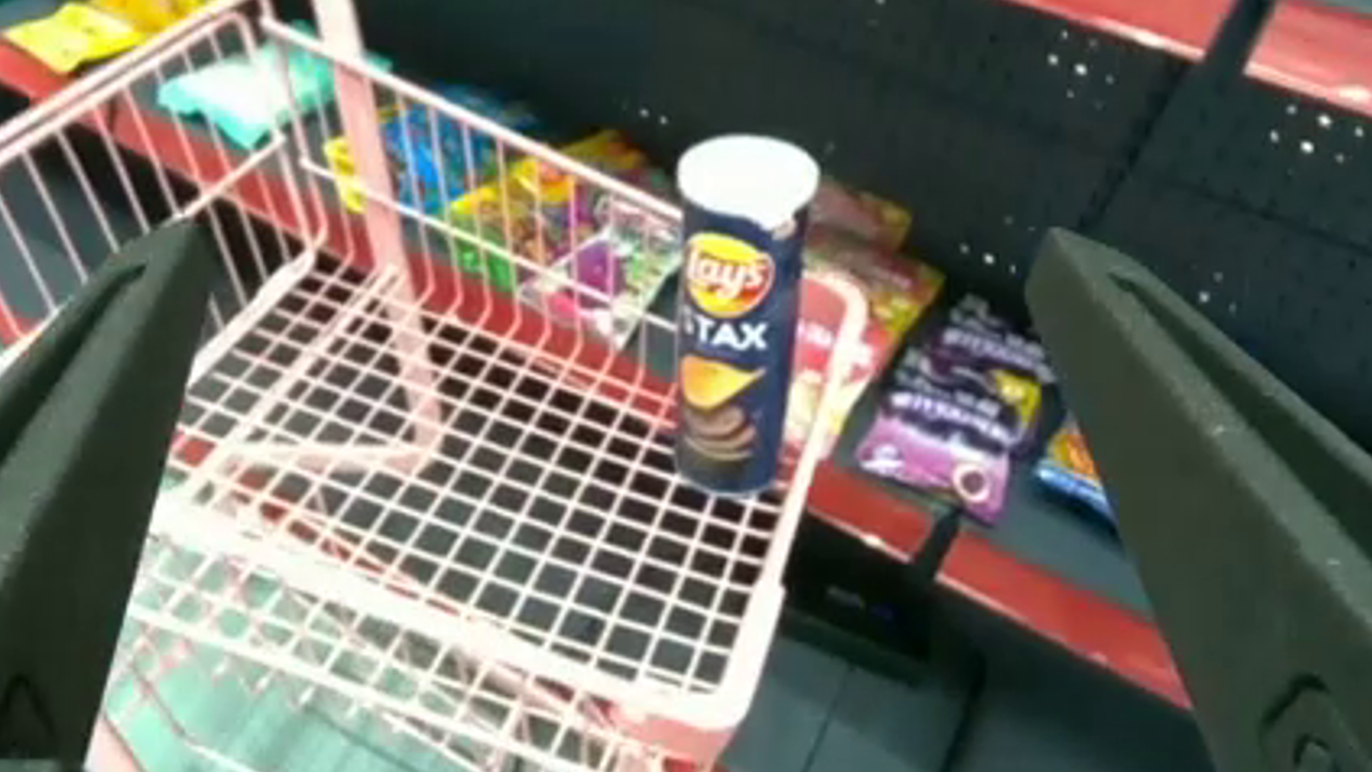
Operator: Would you mind estimating how wide the can is in centimetres? A rough figure will do.
Robot: 6
